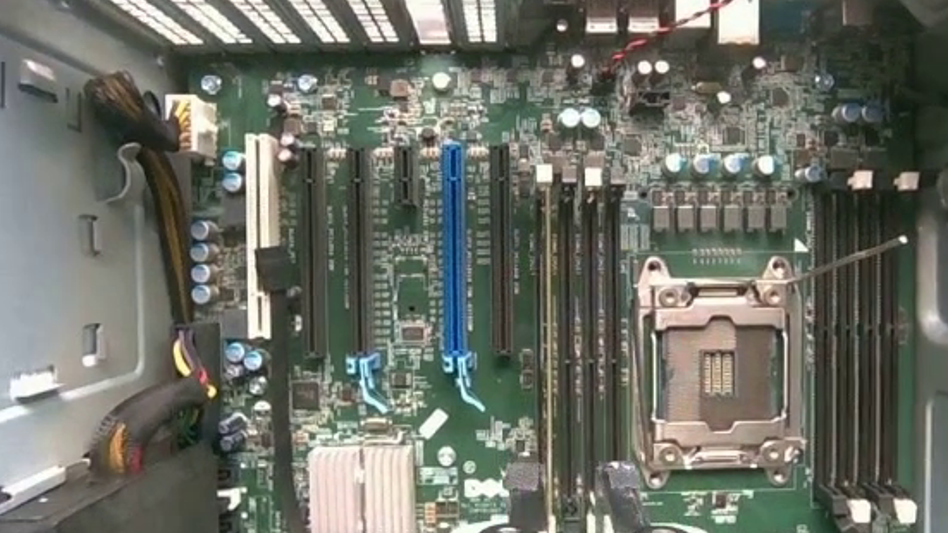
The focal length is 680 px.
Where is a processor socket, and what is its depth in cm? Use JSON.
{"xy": [714, 346], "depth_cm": 30.3}
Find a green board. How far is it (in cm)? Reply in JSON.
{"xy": [504, 100], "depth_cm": 30.1}
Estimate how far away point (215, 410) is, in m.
0.293
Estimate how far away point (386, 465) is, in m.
0.293
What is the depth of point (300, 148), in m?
0.290
